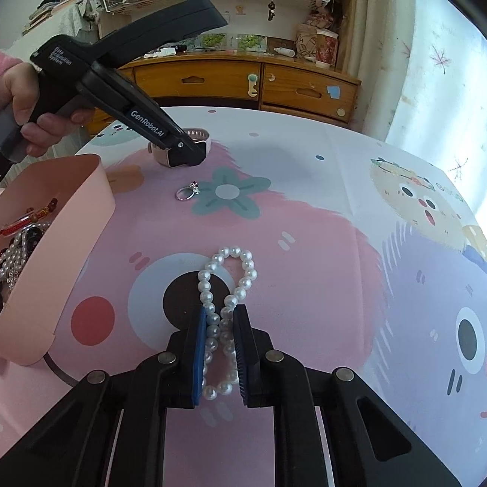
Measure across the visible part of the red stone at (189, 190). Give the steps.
Real size ≈ 2.3 cm
Edge pixels: (176, 199), (198, 186)
Size in the image = √((198 − 176)² + (199 − 186)²) = 26 px
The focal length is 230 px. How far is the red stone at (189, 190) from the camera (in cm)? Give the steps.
Depth = focal length × real size / size in the image = 230 × 2.3 / 26 = 20.3 cm
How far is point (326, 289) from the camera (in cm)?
14.2
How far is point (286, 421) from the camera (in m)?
0.046
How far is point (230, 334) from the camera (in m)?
0.121
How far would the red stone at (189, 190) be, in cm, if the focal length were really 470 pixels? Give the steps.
Depth = focal length × real size / size in the image = 470 × 2.3 / 26 = 41.6 cm
